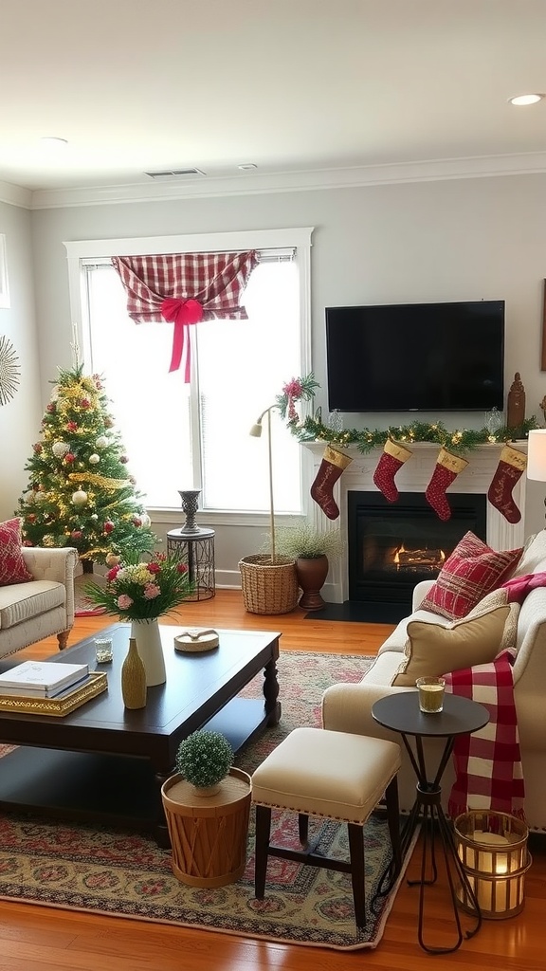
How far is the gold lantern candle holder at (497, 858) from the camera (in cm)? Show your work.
Opposite edges: (492, 811), (492, 919)
Real size ≈ 31.7 cm
Size in the image = 919 − 811 = 108 px
Focal length ≈ 890 px
Distance from the camera = focal length × real size ÷ size in the image = 890 × 31.7 ÷ 108 = 261.2 cm
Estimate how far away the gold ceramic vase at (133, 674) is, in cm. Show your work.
Opposite edges: (130, 637), (135, 710)
Real size ≈ 26.8 cm
Size in the image = √((135 − 130)² + (710 − 637)²) = 73 px
Distance from the camera = focal length × real size ÷ size in the image = 890 × 26.8 ÷ 73 = 326.7 cm
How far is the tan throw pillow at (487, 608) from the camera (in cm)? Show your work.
Opposite edges: (474, 607), (515, 648)
Real size ≈ 20.4 cm
Size in the image = √((515 − 474)² + (648 − 607)²) = 58 px
Distance from the camera = focal length × real size ÷ size in the image = 890 × 20.4 ÷ 58 = 313.0 cm
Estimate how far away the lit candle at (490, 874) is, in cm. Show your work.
Opposite edges: (486, 818), (485, 917)
Real size ≈ 28.6 cm
Size in the image = √((486 − 485)² + (917 − 818)²) = 99 px
Distance from the camera = focal length × real size ÷ size in the image = 890 × 28.6 ÷ 99 = 257.1 cm
